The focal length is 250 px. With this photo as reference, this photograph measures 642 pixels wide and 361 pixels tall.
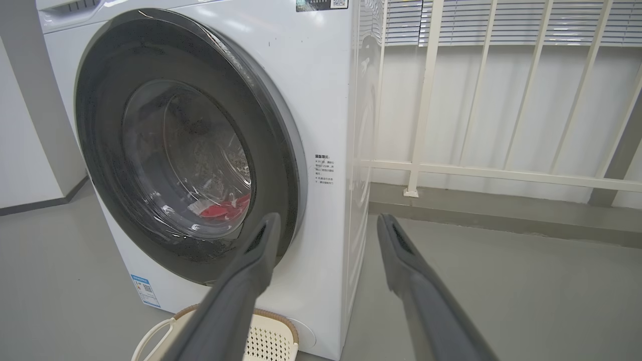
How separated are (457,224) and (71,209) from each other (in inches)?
79.49

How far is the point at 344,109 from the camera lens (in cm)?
33.9

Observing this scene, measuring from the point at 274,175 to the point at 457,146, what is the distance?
108.5cm

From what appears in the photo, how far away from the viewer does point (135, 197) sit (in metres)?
0.52

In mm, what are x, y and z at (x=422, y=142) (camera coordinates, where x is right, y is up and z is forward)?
(474, 174, 1113)

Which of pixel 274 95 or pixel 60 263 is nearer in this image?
pixel 274 95

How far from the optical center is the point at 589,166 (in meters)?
1.07

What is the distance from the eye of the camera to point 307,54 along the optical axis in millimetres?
326

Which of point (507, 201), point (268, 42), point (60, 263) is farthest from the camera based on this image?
point (507, 201)

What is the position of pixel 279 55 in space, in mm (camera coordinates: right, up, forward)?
(-55, 174, 338)

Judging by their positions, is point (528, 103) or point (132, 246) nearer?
point (132, 246)

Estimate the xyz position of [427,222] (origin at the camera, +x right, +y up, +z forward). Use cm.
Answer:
(49.4, -19.3, 110.8)

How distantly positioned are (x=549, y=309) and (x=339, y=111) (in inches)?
33.41

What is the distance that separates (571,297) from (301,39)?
3.377ft

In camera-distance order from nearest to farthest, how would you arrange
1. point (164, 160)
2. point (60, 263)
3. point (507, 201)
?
point (164, 160)
point (60, 263)
point (507, 201)

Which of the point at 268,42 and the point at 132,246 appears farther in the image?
the point at 132,246

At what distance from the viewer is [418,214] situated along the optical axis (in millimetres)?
1128

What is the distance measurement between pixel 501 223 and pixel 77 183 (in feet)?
7.76

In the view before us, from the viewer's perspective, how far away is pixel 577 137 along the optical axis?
3.422 ft

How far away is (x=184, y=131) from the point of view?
0.56m

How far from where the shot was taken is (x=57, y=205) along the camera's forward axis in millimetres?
1368

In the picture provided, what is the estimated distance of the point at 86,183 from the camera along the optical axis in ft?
5.33

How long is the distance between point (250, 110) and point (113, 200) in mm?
408
